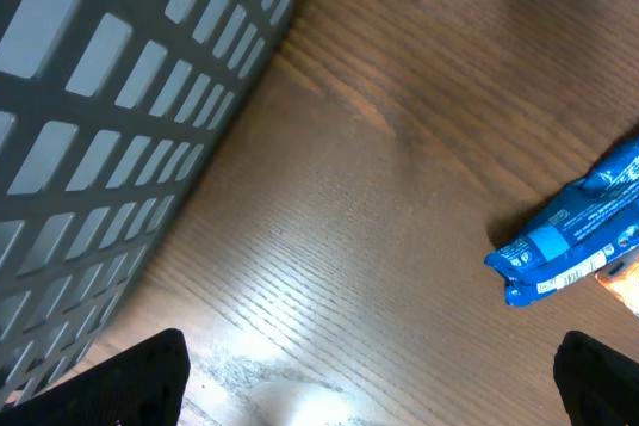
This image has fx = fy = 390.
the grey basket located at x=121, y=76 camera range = 13.2 cm
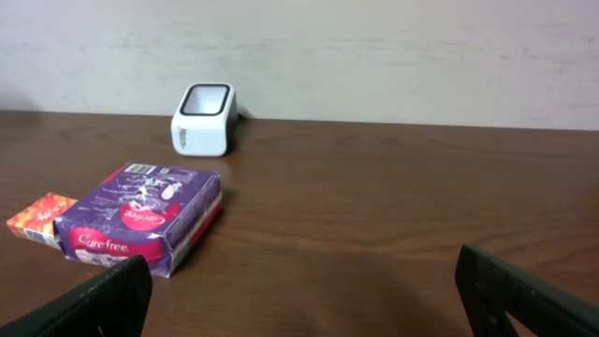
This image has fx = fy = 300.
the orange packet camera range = 31.1 cm
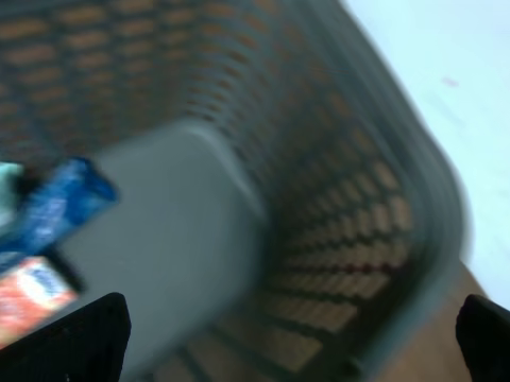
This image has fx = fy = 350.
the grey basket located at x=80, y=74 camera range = 27.5 cm
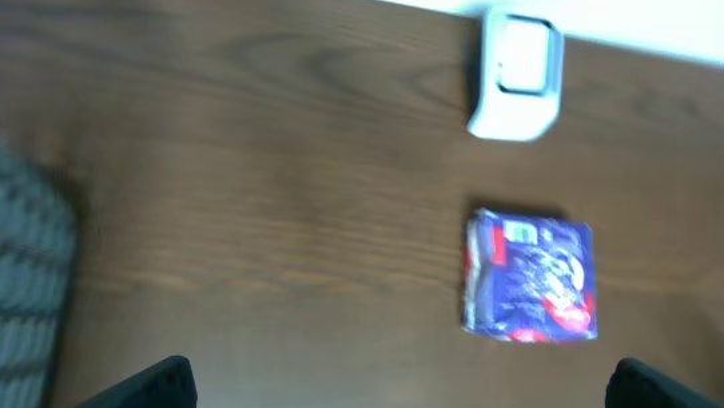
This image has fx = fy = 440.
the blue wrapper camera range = 42.3 cm
